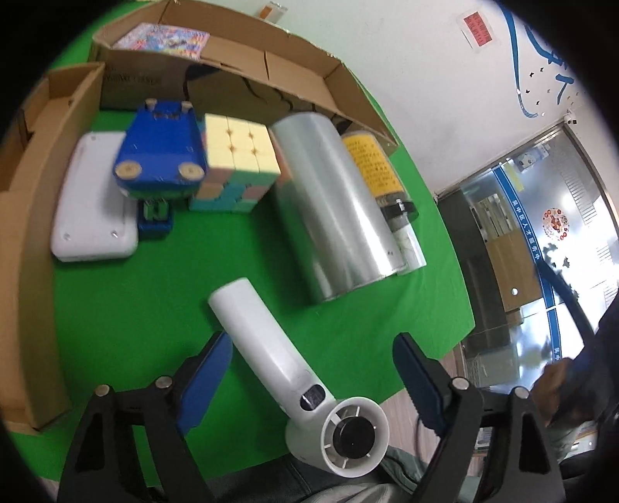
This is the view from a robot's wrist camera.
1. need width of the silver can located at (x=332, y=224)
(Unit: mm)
Around 77 millimetres across.
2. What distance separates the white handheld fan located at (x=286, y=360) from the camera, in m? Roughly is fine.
Approximately 0.14 metres.
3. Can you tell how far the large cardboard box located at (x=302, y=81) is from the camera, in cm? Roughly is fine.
About 39 centimetres from the camera.
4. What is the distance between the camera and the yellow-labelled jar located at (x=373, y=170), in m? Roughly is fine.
Its depth is about 0.24 metres.
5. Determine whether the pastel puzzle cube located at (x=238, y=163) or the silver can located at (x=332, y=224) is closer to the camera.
The pastel puzzle cube is nearer the lens.
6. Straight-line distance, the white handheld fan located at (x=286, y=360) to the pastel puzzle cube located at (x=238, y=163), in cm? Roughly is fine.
The distance is about 13 centimetres.
